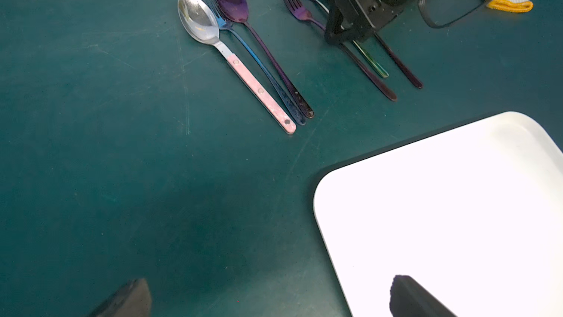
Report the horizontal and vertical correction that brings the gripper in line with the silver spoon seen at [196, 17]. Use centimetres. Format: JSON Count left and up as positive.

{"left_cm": 9.0, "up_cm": 6.9}

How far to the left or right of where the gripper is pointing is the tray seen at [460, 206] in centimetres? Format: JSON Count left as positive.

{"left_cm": -19.9}

